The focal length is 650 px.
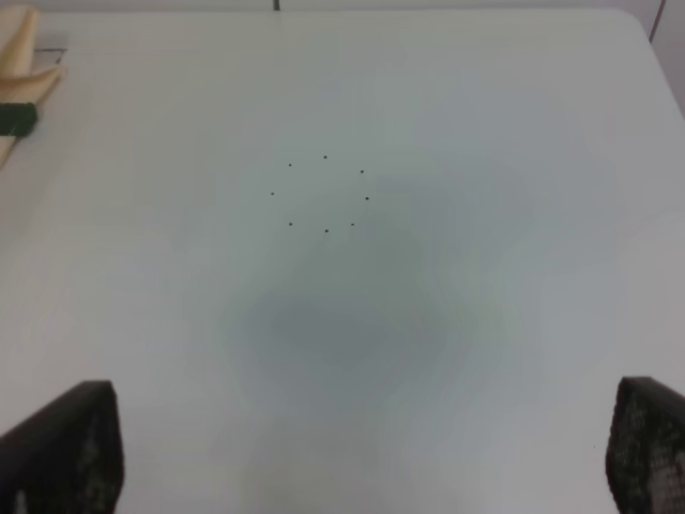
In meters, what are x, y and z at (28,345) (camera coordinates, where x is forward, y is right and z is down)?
(0.433, -0.208, 0.057)

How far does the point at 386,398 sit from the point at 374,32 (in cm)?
44.8

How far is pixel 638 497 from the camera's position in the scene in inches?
4.75

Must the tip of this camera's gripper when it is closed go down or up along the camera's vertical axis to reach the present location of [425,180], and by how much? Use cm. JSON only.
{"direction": "up", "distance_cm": 9.4}

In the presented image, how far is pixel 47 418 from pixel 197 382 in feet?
1.01

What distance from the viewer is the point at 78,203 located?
52.6 centimetres

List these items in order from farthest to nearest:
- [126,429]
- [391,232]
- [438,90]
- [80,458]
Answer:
[438,90] > [391,232] > [126,429] > [80,458]

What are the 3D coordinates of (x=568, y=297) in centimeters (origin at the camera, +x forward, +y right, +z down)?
(45.4, 15.5, 2.7)

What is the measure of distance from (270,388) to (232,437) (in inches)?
1.49

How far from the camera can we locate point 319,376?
0.41 m

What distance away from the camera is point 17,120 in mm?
575

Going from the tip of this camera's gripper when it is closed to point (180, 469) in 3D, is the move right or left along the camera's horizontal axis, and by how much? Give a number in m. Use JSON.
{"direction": "left", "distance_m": 0.095}

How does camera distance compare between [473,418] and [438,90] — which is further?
[438,90]

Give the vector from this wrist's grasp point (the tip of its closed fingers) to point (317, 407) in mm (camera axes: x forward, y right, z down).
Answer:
(276, -19, 61)

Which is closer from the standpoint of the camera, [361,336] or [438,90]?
[361,336]

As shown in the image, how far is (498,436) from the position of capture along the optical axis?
382 mm

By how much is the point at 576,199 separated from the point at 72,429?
47.8 centimetres

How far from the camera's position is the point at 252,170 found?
1.807 ft

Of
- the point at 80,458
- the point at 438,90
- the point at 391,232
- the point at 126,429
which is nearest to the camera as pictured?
the point at 80,458

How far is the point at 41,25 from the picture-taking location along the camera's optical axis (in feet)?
2.33

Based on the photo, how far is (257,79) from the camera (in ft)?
2.11

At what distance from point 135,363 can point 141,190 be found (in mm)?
171

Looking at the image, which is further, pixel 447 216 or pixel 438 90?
pixel 438 90

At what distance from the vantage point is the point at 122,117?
0.60 metres

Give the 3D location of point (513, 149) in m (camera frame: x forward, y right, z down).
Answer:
(0.567, 0.146, -0.094)

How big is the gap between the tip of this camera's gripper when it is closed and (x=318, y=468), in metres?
0.27

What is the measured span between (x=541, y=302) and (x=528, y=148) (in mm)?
174
